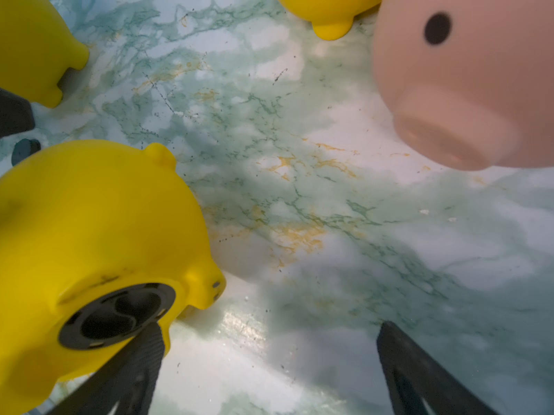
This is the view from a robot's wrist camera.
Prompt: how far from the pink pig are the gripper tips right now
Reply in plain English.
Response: Distance from the fingertips to the pink pig: 11.0 centimeters.

